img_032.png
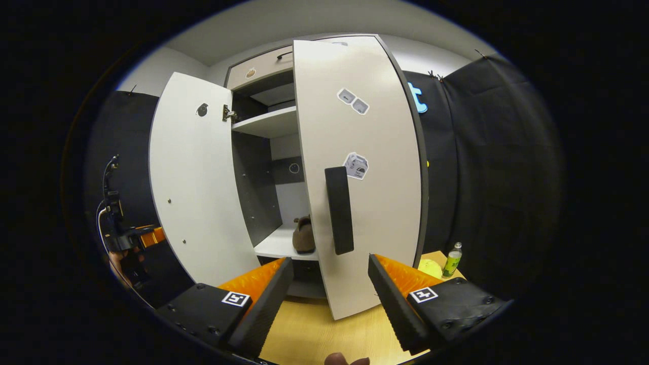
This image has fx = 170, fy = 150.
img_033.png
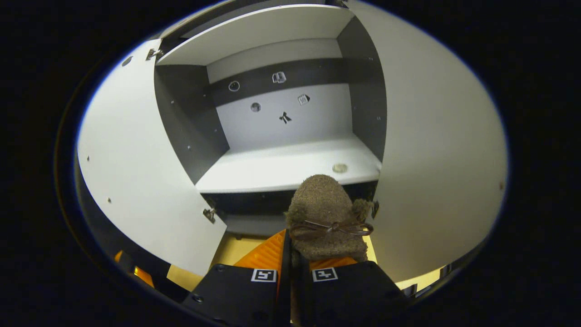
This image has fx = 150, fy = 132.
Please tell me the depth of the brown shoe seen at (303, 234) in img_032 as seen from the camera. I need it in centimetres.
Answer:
45.0
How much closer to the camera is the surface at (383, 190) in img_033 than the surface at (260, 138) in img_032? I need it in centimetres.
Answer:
33.4
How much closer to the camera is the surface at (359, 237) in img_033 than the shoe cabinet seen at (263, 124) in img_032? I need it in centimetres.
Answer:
32.7
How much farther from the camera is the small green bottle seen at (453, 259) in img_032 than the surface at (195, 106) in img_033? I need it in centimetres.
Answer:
11.4
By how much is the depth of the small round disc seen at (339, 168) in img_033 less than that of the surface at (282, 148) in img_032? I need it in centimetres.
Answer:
36.1
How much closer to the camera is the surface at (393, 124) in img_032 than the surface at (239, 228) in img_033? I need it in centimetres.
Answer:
11.3
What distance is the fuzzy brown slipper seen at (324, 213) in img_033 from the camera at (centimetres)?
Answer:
12.5
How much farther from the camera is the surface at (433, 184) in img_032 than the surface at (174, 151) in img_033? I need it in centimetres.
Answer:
63.5
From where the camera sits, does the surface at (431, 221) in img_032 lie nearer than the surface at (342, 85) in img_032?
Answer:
nope
